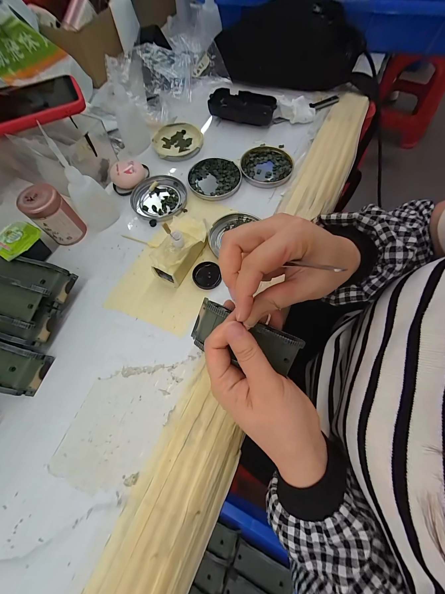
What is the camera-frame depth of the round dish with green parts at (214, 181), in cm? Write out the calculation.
Edge pixels: (187, 179), (241, 179)
Actual size across the line of sight ≈ 8.1 cm
Size in pixels = 241 − 187 = 54 px
Focal length ≈ 240 px
Depth = focal length × actual size ÷ size in pixels = 240 × 8.1 ÷ 54 = 36.0 cm
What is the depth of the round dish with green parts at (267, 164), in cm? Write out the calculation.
Edge pixels: (240, 166), (293, 166)
Actual size across the line of sight ≈ 8.2 cm
Size in pixels = 293 − 240 = 53 px
Depth = focal length × actual size ÷ size in pixels = 240 × 8.2 ÷ 53 = 37.1 cm
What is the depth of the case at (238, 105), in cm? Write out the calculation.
Edge pixels: (207, 100), (275, 110)
Actual size across the line of sight ≈ 11.6 cm
Size in pixels = √((275 − 207)² + (110 − 100)²) = 69 px
Depth = focal length × actual size ÷ size in pixels = 240 × 11.6 ÷ 69 = 40.3 cm
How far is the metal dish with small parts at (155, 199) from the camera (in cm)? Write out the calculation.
Edge pixels: (130, 198), (187, 198)
Actual size across the line of sight ≈ 8.3 cm
Size in pixels = 187 − 130 = 57 px
Depth = focal length × actual size ÷ size in pixels = 240 × 8.3 ÷ 57 = 34.9 cm
